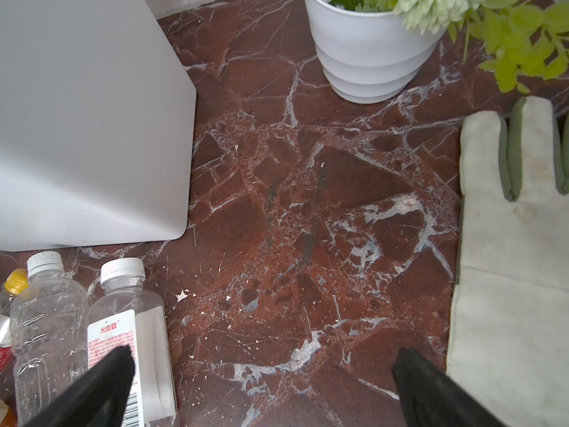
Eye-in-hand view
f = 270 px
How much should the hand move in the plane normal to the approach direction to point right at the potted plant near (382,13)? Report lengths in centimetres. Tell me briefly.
Move 8.3 centimetres right and 11.4 centimetres up.

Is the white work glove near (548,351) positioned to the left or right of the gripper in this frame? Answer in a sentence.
Compared with the jaws, the white work glove near (548,351) is off to the right.

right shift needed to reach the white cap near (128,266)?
no

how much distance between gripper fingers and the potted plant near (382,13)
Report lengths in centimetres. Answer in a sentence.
Measured from the fingertips, the potted plant near (382,13) is 20.6 centimetres away.

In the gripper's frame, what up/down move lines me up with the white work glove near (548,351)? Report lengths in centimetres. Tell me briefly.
It's 8.4 centimetres down in the gripper's frame.

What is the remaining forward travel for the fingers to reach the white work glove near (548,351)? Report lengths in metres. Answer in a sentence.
Moving straight along its axis, the tool tip reaches the level of the white work glove near (548,351) after 0.062 metres.

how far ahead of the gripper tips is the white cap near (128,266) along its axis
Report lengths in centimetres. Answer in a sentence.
Along the gripper's pointing direction, the white cap near (128,266) lies ahead of the fingertips by 15.3 centimetres.

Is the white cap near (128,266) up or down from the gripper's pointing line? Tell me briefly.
You'd move down.

